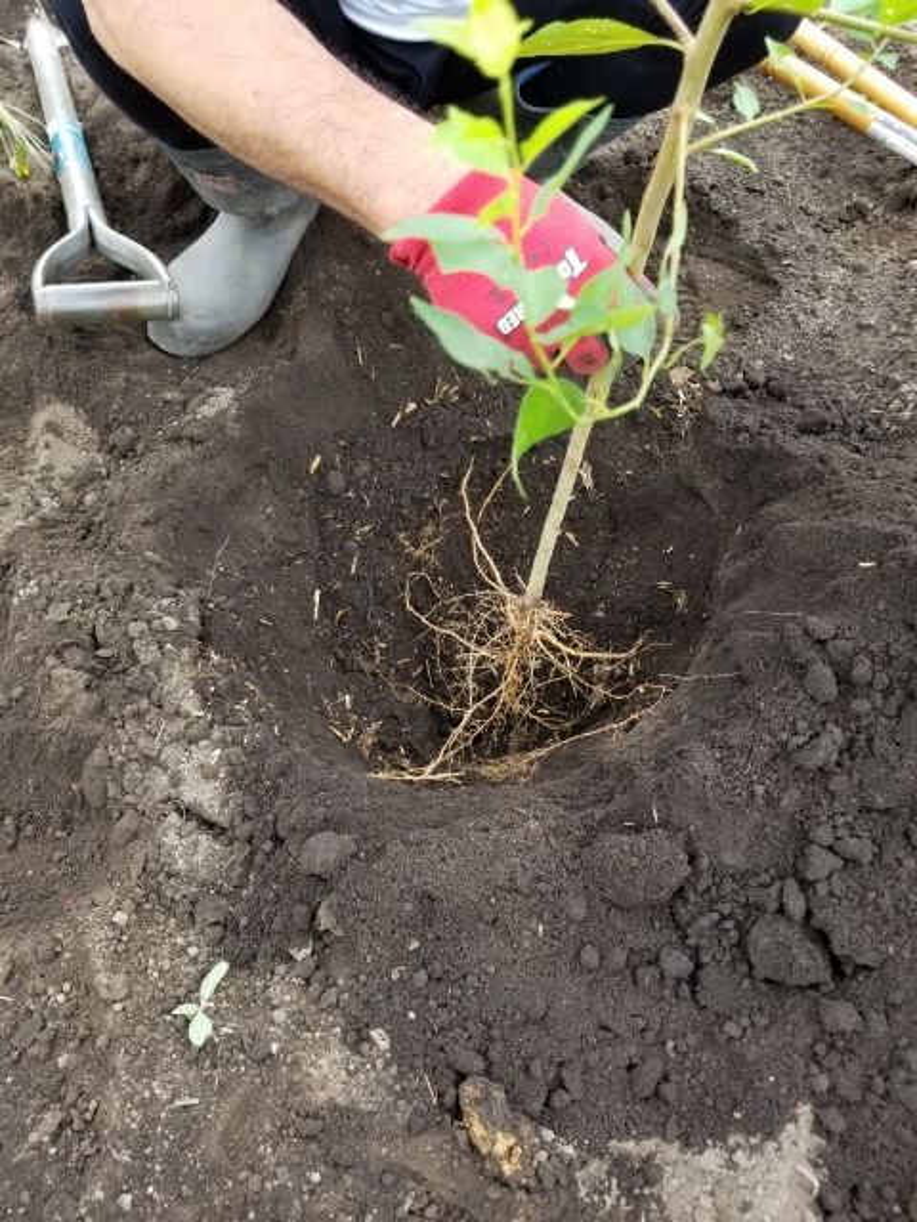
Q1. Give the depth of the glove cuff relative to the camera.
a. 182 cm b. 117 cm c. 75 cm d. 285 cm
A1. b

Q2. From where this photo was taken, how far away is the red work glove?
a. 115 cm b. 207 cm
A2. a

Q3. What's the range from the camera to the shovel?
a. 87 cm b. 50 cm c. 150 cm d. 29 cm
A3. c

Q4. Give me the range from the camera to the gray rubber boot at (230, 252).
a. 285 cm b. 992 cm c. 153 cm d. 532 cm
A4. c

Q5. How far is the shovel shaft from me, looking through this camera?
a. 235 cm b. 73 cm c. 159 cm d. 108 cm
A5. c

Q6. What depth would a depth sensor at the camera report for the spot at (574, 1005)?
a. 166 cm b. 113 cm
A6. b

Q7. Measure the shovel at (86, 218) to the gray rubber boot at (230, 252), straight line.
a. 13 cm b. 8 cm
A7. a

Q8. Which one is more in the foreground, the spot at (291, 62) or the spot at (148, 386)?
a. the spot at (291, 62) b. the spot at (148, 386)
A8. a

